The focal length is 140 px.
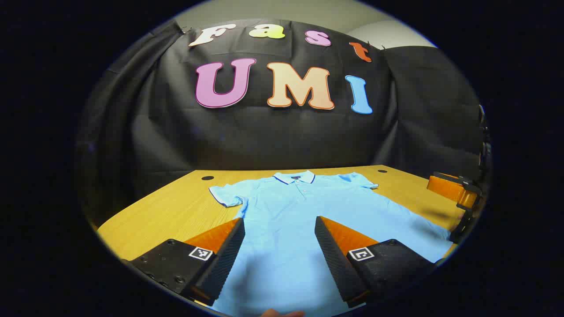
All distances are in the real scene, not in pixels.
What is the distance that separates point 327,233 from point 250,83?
69.4 centimetres

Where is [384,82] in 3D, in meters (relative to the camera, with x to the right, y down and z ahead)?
(0.696, -0.619, 0.614)

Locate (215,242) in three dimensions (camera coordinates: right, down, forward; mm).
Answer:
(-52, 72, 85)

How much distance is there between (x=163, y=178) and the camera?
1.834 feet

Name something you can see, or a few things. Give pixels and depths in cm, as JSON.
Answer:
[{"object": "wooden table", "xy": [176, 207], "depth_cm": 26.6}, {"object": "light blue polo shirt", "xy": [291, 211], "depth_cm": 28.8}]

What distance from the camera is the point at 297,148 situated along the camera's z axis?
656 mm

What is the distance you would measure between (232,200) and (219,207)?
41mm

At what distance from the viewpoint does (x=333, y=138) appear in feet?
2.179

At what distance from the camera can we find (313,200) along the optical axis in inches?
12.94

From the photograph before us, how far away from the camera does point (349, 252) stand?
0.210ft

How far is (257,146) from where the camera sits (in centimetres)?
63.2

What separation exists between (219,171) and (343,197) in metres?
0.556

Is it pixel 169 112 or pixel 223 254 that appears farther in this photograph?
pixel 169 112

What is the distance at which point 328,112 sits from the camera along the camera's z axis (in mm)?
631

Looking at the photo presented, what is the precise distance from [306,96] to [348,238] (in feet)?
2.204

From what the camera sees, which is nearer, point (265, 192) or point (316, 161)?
point (265, 192)

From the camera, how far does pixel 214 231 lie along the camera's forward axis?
0.103 m

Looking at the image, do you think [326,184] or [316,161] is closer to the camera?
[326,184]
